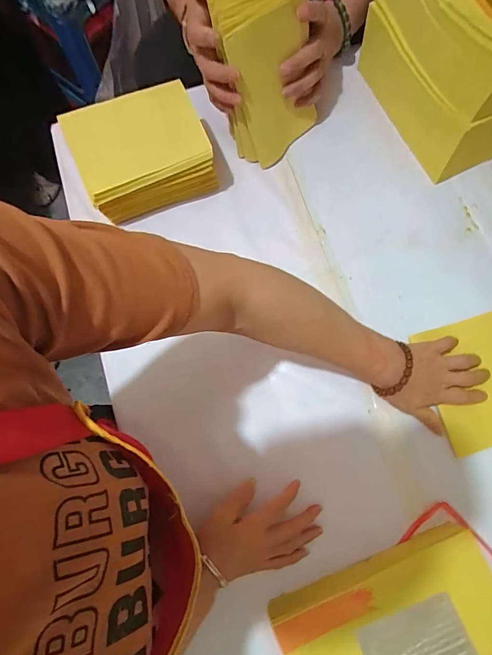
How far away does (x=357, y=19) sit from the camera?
61.2 cm

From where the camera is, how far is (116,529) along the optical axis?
0.198m

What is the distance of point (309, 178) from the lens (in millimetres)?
572

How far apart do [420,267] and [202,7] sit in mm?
403

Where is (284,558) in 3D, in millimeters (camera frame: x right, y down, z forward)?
(43, 258, 390)

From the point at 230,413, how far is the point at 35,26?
1.617 meters

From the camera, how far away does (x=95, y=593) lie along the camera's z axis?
18.2cm

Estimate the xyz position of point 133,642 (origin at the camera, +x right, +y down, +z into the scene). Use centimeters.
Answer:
(-6.1, 17.5, 19.6)

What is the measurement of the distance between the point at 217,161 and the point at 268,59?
0.466 feet

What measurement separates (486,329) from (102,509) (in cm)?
47.0

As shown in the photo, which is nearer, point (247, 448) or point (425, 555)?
point (425, 555)

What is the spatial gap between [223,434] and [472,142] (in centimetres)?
50.1

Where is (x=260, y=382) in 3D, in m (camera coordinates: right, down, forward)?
(0.021, 0.073, 0.474)

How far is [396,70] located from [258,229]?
12.68 inches

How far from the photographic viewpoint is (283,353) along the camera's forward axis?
18.75 inches

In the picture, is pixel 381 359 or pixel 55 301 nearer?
pixel 55 301

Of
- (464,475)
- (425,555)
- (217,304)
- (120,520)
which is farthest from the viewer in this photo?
(464,475)

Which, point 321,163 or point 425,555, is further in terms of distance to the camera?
point 321,163

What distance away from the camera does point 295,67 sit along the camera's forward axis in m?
0.511

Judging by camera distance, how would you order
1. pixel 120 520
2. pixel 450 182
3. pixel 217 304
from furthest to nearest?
1. pixel 450 182
2. pixel 217 304
3. pixel 120 520

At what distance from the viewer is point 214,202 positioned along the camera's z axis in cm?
56.9

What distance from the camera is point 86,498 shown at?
7.52 inches

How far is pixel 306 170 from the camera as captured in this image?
57.6 centimetres
